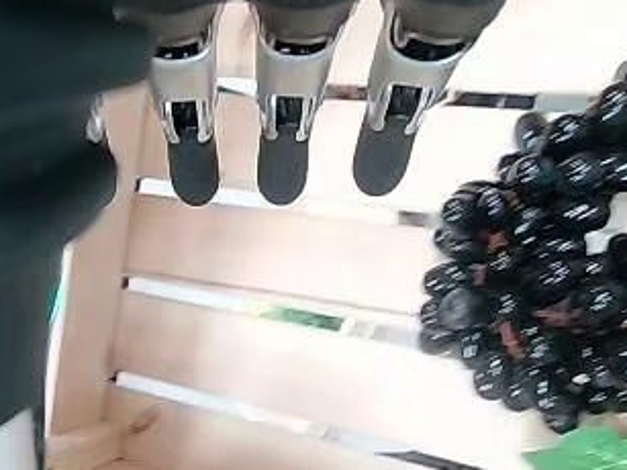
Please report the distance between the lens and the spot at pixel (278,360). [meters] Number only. 0.343
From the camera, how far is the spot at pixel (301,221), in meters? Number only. 0.351
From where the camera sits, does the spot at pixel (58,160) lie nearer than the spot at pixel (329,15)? Yes.
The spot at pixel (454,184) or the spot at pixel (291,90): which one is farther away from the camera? spot at pixel (454,184)
